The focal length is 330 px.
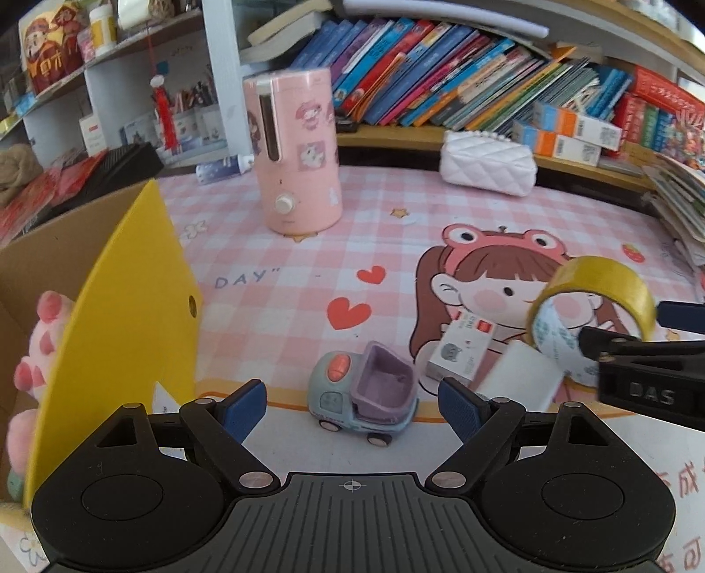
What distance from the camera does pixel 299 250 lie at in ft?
1.026

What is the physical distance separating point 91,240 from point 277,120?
0.183m

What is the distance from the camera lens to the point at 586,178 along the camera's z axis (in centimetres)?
41.1

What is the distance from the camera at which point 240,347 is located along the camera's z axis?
0.764 ft

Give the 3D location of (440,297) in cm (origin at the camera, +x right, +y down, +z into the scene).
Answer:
(6.9, -0.6, 26.1)

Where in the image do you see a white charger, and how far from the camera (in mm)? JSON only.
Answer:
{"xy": [516, 381], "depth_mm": 172}

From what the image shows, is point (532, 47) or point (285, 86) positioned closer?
point (285, 86)

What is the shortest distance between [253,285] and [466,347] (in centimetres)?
18.5

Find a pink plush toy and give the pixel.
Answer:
[40,348]

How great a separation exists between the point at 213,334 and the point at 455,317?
18.9cm

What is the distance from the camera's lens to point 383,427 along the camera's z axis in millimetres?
165

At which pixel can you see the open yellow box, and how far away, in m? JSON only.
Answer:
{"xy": [119, 309], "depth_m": 0.131}

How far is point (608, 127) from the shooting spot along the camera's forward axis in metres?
0.340

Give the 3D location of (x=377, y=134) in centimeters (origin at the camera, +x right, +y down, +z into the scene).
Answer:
(3.5, -26.5, 46.4)

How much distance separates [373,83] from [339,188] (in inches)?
9.79

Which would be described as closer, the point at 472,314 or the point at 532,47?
the point at 472,314

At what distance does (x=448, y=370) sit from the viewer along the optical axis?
7.68 inches

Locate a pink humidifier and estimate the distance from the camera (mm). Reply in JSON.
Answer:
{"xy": [295, 154], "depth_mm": 269}

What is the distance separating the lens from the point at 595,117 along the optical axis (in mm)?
375

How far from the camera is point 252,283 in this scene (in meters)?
0.283
